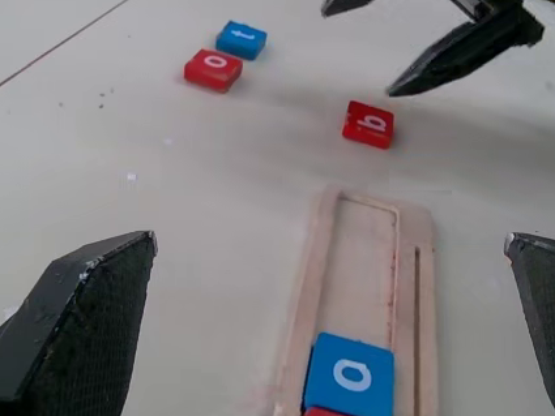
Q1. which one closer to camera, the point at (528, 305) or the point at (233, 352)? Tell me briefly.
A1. Going with the point at (528, 305).

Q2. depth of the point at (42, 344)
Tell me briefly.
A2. Roughly 0.06m from the viewpoint.

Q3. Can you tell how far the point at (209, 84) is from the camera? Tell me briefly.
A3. Around 0.33m.

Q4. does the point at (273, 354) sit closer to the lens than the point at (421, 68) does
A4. yes

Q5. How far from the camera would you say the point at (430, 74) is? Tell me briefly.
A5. I'd estimate 0.27m.

